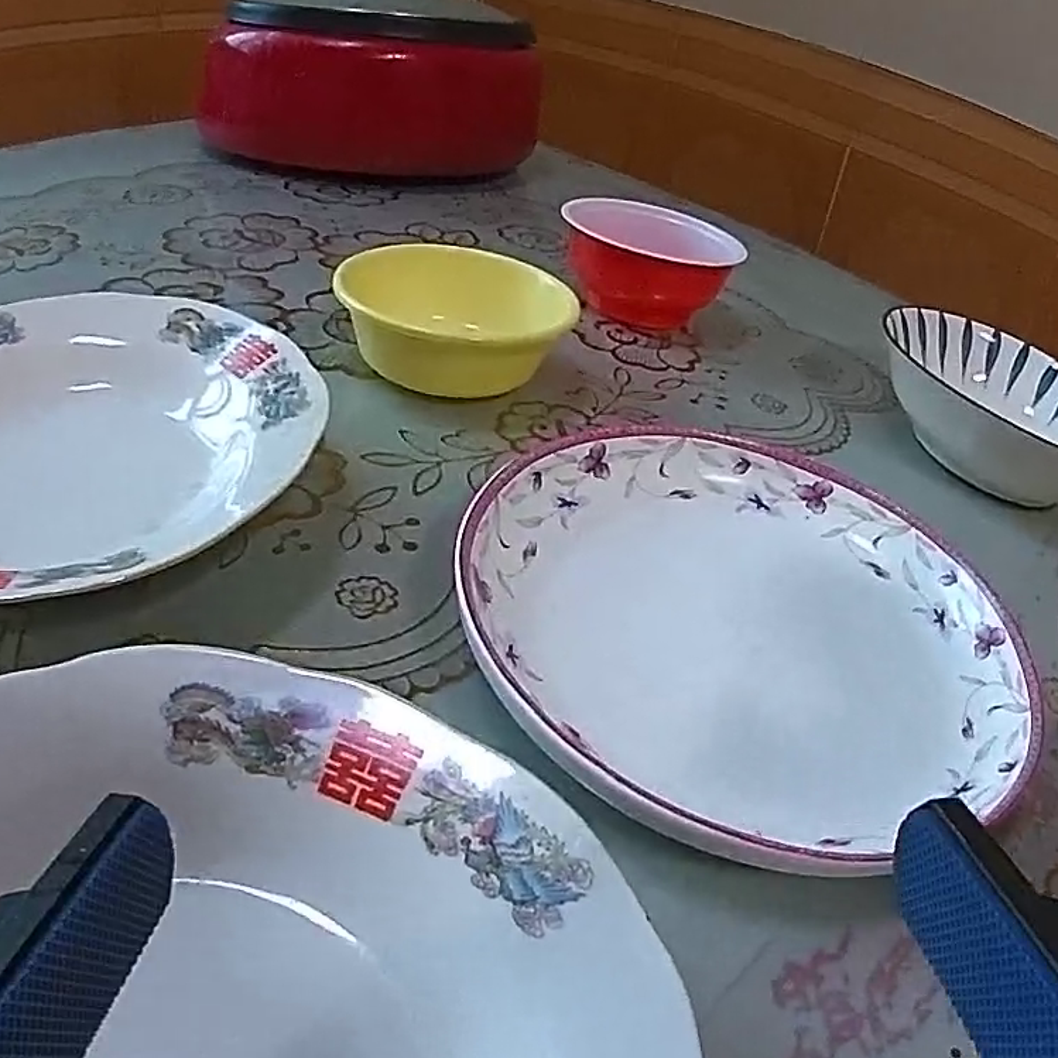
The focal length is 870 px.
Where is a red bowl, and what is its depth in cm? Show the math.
Location: (644, 263)
Endpoints: (568, 240), (719, 290)
Apparent span = √((719 - 568)² + (290 - 240)²) = 159 px
Actual span ≈ 9.3 cm
Distance = focal length × actual span / apparent span = 870 × 9.3 / 159 = 50.9 cm
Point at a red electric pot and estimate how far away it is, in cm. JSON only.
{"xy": [384, 78], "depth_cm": 61.8}
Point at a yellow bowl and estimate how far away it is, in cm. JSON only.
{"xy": [415, 339], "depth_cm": 36.2}
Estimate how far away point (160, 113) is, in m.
1.294
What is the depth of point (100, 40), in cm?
112.9
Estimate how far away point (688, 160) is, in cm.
152.3
